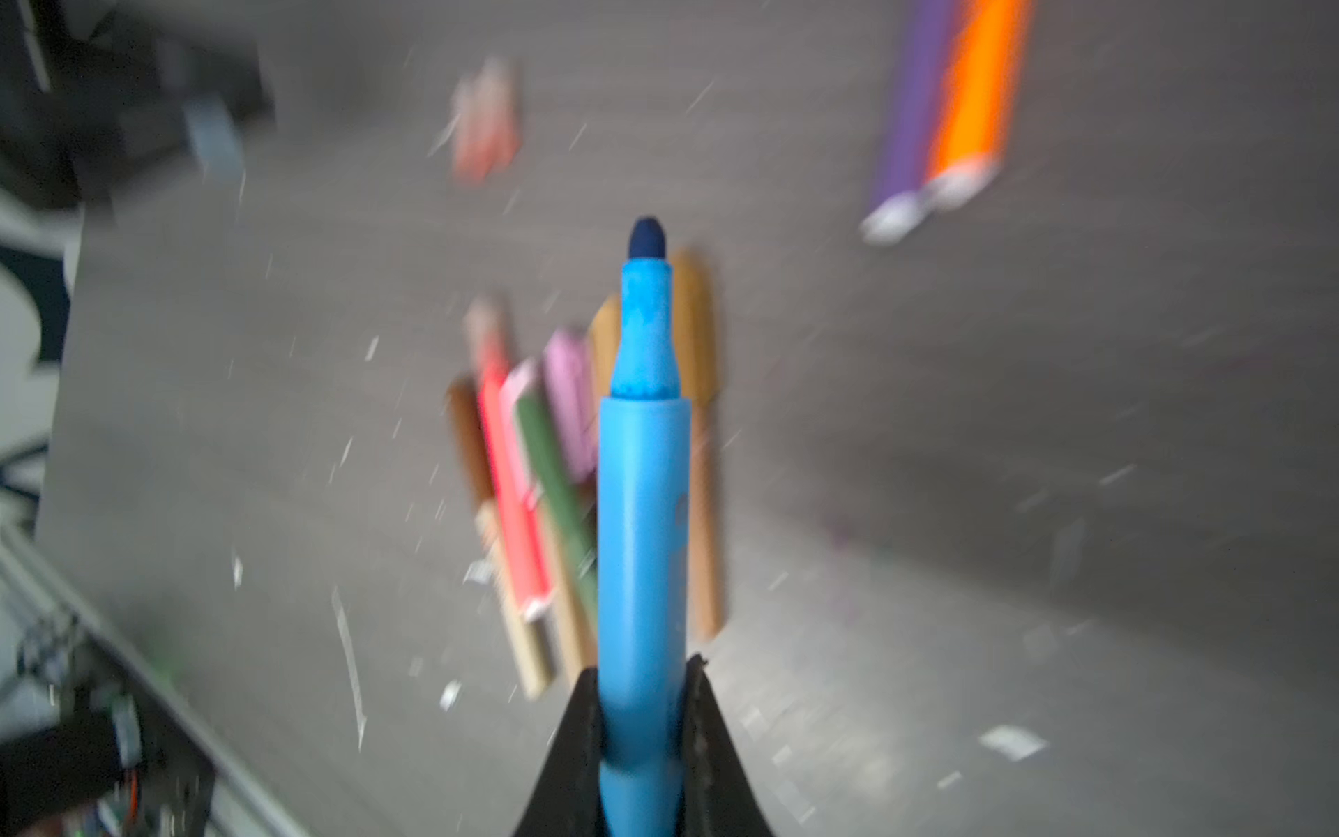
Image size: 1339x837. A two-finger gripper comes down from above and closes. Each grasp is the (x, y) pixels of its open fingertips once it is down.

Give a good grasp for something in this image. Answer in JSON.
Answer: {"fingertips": [[451, 139], [545, 121]]}

